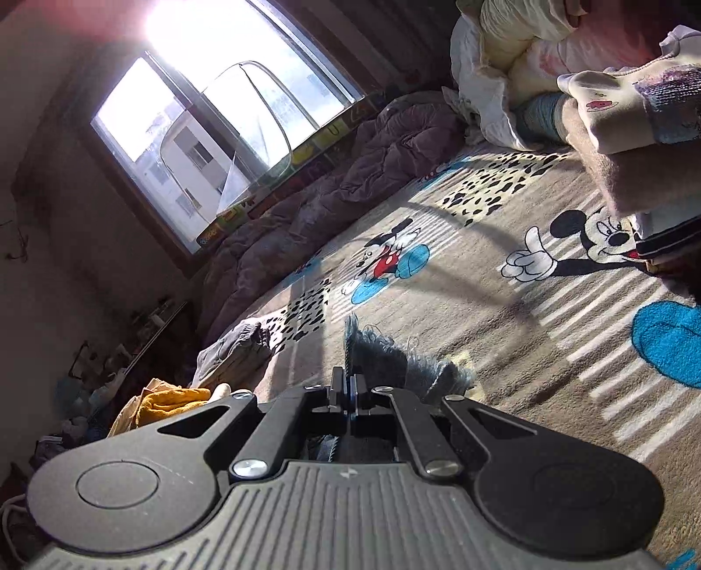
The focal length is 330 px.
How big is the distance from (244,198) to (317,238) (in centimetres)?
58.6

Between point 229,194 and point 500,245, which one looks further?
point 229,194

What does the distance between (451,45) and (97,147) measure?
6.885 ft

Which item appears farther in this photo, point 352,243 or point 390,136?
point 390,136

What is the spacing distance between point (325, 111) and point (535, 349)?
1.642 meters

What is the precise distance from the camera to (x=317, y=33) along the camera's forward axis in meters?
1.280

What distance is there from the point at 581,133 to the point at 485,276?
0.784 feet

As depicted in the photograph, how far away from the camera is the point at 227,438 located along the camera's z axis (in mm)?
63

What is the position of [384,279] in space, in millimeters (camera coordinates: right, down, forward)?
(75, -33, 650)

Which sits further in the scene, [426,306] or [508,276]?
[426,306]

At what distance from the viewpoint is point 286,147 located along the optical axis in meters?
1.501

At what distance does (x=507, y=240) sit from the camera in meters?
0.445

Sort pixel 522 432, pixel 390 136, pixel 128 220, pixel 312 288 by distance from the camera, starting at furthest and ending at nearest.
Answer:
1. pixel 128 220
2. pixel 390 136
3. pixel 312 288
4. pixel 522 432

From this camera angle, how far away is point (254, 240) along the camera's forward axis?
154.8cm

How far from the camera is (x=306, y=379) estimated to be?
1.709 feet

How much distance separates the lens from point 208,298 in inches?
65.49

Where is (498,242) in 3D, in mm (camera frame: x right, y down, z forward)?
(232, -82, 457)

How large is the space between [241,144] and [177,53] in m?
0.776

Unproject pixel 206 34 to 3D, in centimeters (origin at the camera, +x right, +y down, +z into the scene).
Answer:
(-81.2, -151.3, 130.3)

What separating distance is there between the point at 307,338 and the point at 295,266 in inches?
29.22

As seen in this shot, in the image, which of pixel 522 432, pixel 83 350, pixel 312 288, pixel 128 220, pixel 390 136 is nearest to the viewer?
pixel 522 432

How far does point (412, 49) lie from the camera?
1.269 meters

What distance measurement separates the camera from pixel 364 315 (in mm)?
578
